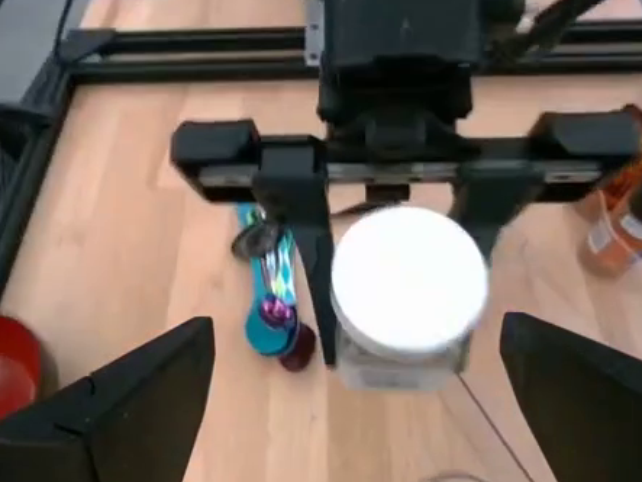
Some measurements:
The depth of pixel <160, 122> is 523 millimeters.
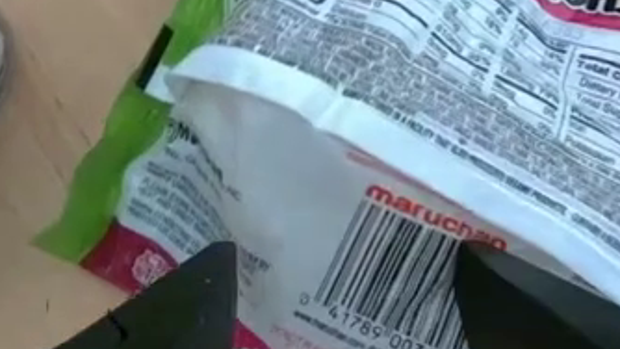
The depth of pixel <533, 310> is 81 millimeters.
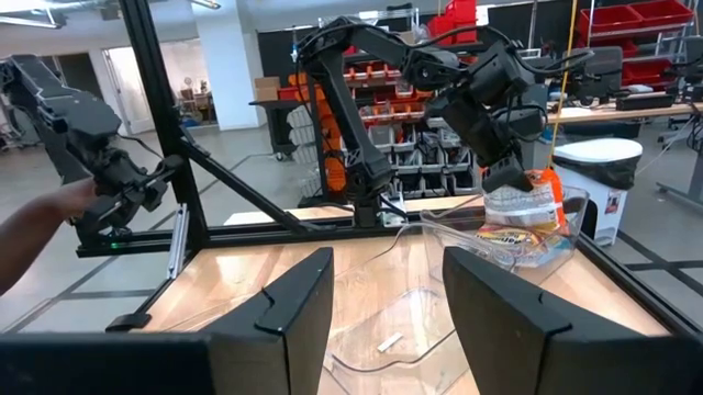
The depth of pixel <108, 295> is 2328 millimeters.
